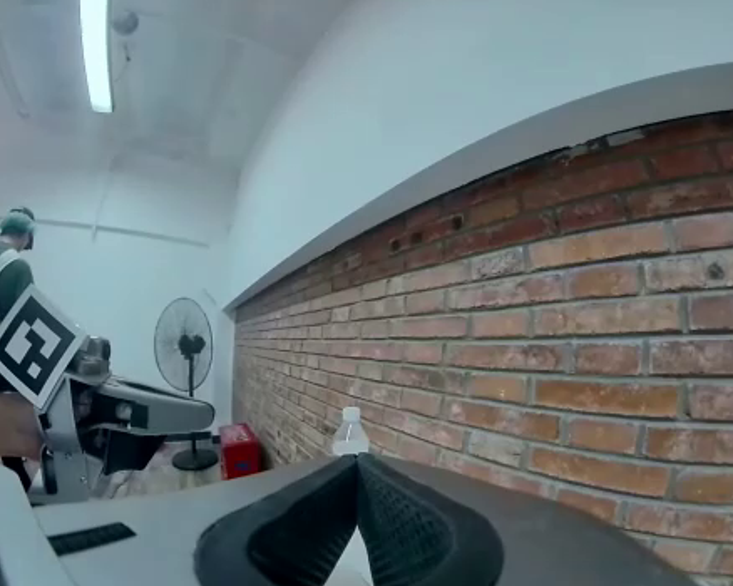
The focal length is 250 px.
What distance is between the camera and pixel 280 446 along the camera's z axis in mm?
1140

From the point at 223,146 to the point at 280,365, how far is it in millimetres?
2672

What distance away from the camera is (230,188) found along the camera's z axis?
2756 millimetres

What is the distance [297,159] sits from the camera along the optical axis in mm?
1124

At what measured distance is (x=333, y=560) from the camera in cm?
6.7

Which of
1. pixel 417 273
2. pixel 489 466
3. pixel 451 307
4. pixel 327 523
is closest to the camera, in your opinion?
pixel 327 523

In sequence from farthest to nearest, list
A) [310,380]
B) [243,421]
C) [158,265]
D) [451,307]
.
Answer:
[158,265], [243,421], [310,380], [451,307]

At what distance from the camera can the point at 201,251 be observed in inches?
97.46

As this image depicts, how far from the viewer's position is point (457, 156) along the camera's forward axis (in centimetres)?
42.7

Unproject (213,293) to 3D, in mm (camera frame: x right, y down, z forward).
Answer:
(-1650, -28, 2486)

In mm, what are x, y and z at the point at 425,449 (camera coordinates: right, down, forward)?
(138, 349, 496)

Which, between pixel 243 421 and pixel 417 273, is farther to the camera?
pixel 243 421

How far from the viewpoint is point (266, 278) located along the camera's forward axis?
4.270 ft

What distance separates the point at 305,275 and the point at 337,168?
54.4 centimetres

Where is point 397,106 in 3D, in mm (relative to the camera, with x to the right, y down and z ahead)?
(78, -466, 571)

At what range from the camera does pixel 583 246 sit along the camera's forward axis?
1.149 ft

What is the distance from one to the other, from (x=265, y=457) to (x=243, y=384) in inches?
30.69

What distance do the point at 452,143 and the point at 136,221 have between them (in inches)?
121.42

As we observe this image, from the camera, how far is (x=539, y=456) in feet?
1.06

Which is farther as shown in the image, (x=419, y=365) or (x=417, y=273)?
(x=417, y=273)

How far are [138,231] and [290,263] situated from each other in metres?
2.35

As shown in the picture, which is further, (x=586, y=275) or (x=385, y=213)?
(x=385, y=213)

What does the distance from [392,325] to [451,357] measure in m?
0.20
